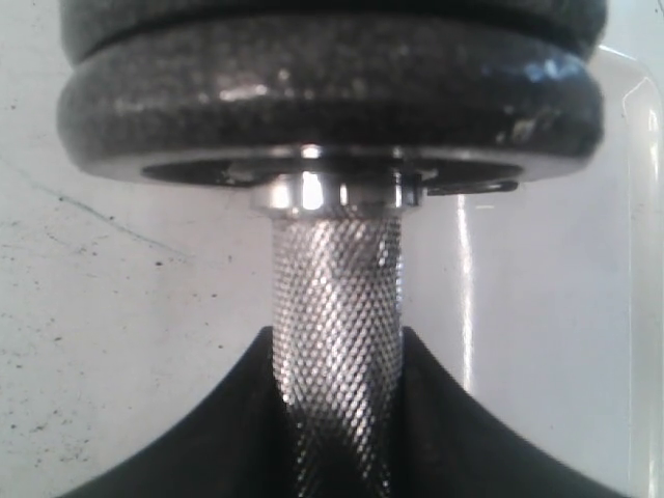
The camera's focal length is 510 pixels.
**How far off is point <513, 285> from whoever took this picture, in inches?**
The camera is 8.7 inches from point <513, 285>.

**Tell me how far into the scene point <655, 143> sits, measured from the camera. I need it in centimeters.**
Close to 31.8 centimeters.

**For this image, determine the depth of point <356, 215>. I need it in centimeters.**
Point <356, 215> sits about 8.2 centimeters away.

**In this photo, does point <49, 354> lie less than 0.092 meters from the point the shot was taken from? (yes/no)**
No

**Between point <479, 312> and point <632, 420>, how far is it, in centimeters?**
It comes to 14.3 centimeters.

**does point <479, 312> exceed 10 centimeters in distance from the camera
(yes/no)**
Yes

